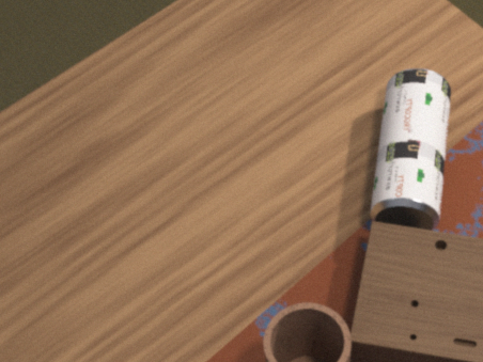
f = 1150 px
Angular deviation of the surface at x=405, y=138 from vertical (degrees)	77
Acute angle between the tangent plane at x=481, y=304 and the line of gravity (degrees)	90
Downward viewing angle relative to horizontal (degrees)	56
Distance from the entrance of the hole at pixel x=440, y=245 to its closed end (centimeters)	1.2
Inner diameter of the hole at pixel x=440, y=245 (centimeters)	0.9
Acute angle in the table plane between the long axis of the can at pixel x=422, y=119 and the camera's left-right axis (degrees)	80
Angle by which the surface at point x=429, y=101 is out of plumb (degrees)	70
